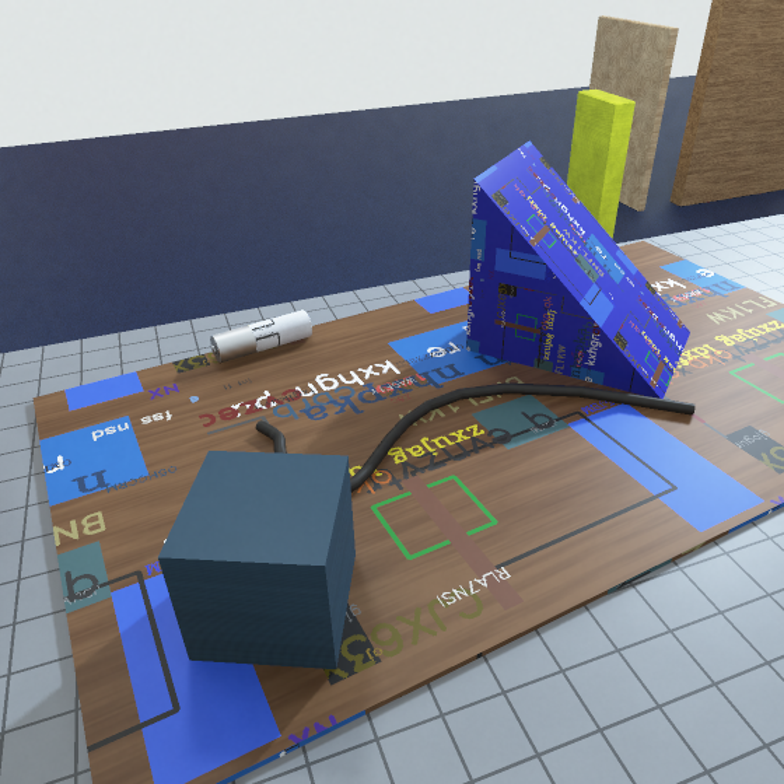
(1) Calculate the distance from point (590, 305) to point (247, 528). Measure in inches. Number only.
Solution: 8
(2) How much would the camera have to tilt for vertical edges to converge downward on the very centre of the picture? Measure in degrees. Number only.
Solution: 56
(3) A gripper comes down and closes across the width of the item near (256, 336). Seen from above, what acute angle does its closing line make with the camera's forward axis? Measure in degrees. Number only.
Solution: 31
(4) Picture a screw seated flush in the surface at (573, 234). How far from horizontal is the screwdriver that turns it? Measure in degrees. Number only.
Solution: 48
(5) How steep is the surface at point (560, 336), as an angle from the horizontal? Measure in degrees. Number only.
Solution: 90
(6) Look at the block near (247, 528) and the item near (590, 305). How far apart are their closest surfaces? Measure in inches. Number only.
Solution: 6
